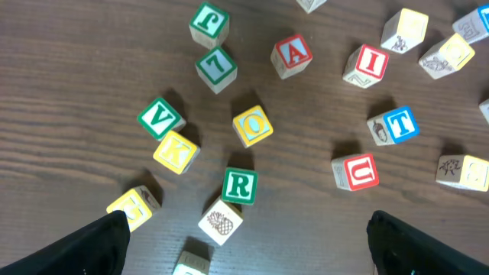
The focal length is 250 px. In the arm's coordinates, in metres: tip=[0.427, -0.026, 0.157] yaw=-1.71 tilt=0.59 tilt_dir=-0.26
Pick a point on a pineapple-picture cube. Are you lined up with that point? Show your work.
Pineapple-picture cube: pixel (221, 221)
Where the gripper would land: (232, 193)
Offset right in the image ≈ -0.010 m
Offset up in the image ≈ -0.024 m
Image right, in the arm's axes = (cos(yaw), sin(yaw)) = (cos(-1.71), sin(-1.71)) = (-0.139, -0.990)
Image up, in the arm's axes = (-sin(yaw), cos(yaw)) = (0.990, -0.139)
Move = offset right × image right + offset up × image up = -0.010 × (-0.139, -0.990) + (-0.024) × (0.990, -0.139) = (-0.022, 0.013) m
Goal = tip + move = (0.427, -0.026) + (-0.022, 0.013) = (0.405, -0.013) m
Distance to move = √((-0.022)² + 0.013²) = 0.026 m
Lined up (within 0.02 m)? 0.026 ≥ 0.02, so no
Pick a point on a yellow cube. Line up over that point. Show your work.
Yellow cube: pixel (252, 125)
Where the gripper would land: (232, 193)
Offset right in the image ≈ 0.016 m
Offset up in the image ≈ 0.063 m
Image right, in the arm's axes = (cos(yaw), sin(yaw)) = (cos(-1.71), sin(-1.71)) = (-0.139, -0.990)
Image up, in the arm's axes = (-sin(yaw), cos(yaw)) = (0.990, -0.139)
Move = offset right × image right + offset up × image up = 0.016 × (-0.139, -0.990) + 0.063 × (0.990, -0.139) = (0.060, -0.025) m
Goal = tip + move = (0.427, -0.026) + (0.060, -0.025) = (0.487, -0.051) m
Distance to move = √(0.060² + (-0.025)²) = 0.065 m
Already lined up (within 0.02 m)? 0.065 ≥ 0.02, so no
